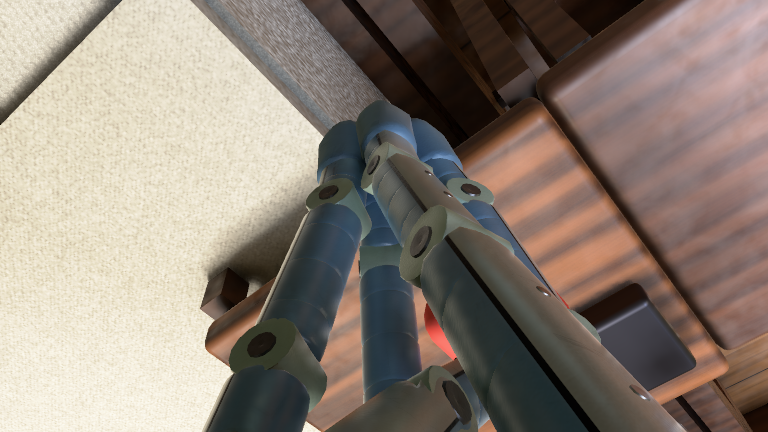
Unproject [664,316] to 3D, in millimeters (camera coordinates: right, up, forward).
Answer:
(298, -107, 656)

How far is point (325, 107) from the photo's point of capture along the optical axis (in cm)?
69.8

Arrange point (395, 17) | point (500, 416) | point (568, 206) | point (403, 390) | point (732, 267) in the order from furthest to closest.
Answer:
1. point (395, 17)
2. point (732, 267)
3. point (568, 206)
4. point (403, 390)
5. point (500, 416)

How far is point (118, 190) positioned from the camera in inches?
27.30

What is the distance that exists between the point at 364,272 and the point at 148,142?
569 millimetres

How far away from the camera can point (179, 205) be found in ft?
2.321

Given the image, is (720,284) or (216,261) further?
(216,261)

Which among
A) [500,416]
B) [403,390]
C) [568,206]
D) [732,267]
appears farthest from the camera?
[732,267]

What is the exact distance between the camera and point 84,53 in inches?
23.92

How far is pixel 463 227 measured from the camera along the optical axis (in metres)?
0.094

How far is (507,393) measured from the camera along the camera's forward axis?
0.063m

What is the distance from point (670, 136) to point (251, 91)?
41.2 centimetres

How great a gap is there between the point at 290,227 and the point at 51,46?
0.312m

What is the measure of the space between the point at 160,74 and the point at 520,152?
36.4 centimetres

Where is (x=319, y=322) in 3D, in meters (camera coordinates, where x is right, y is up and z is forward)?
(-0.012, -0.021, 0.119)

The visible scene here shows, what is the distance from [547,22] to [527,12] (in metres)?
0.059

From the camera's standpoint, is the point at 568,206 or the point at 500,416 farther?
the point at 568,206

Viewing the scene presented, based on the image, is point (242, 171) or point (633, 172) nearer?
point (633, 172)

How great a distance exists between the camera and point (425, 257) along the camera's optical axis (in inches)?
3.76

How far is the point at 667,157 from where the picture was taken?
1.939 ft

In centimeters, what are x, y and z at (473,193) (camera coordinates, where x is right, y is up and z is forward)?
(2.2, 0.5, 15.1)

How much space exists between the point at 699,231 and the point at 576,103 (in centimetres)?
21.1

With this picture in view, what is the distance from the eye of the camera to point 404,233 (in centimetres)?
10.9
